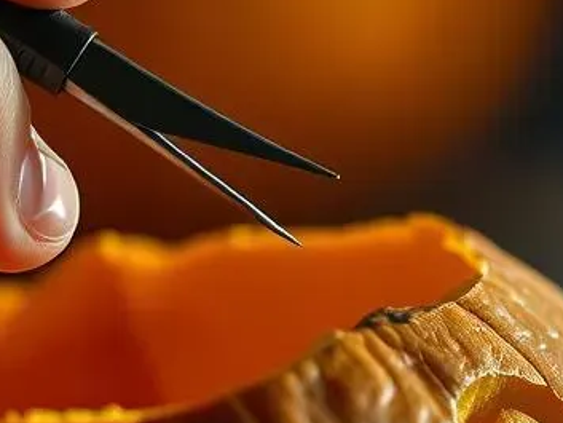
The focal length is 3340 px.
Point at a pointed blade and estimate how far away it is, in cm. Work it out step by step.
Pixel: (169, 107)
Edge pixels: (75, 64), (337, 179)
Apparent span = √((337 - 75)² + (179 - 64)²) = 286 px
Actual span ≈ 3.8 cm
Distance from the camera = focal length × actual span / apparent span = 3340 × 3.8 / 286 = 44.4 cm
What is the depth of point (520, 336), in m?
0.468
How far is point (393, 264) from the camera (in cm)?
51.5
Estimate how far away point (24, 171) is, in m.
0.441
